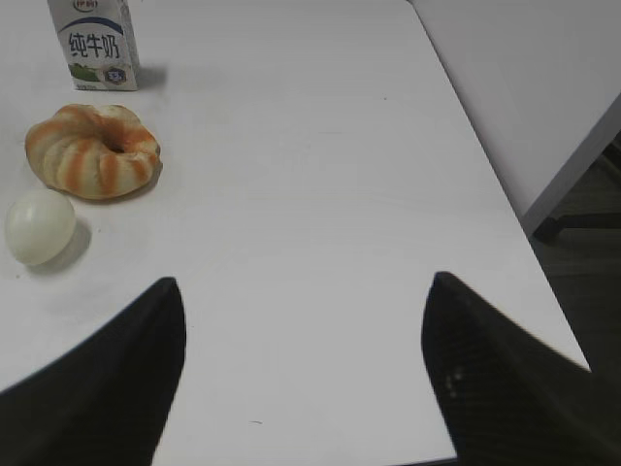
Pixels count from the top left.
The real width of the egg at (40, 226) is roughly 5.6 centimetres.
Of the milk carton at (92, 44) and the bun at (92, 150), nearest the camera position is the bun.
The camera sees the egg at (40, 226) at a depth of 35.0 centimetres.
